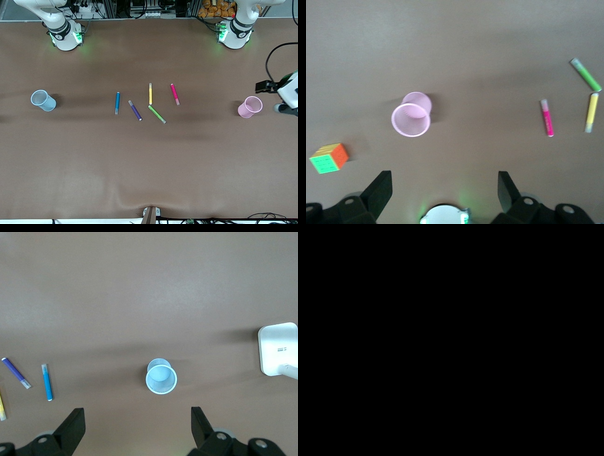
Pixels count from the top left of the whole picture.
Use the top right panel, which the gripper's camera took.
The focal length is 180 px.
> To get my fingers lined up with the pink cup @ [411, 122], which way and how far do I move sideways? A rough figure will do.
left 12 centimeters
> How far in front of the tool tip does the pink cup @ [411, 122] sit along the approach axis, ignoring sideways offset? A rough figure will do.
about 35 centimeters
